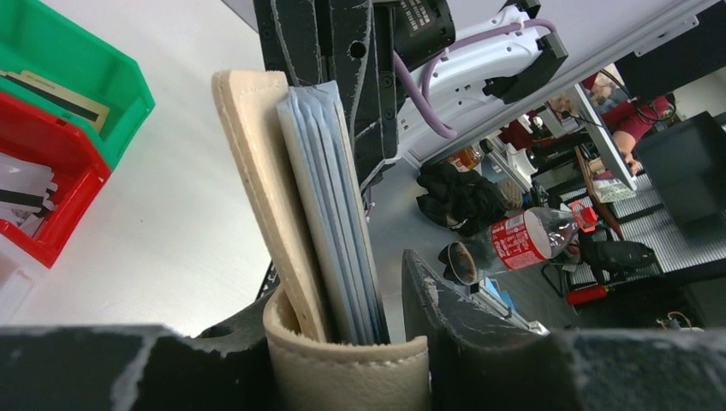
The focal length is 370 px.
1. Still short of the red bin at (21,184) after the jaws advance 140 millimeters straight ahead? (yes/no)
yes
2. whats the distance to the tan cover at (257,171) from the gripper fingers
A rough figure will do. Tell me briefly.
Estimated at 90 millimeters.
3. Which direction and how far sideways to align the fingertips with the red bin at (21,184)? A rough figure will do. Tell me briefly.
Should be 341 millimeters left.
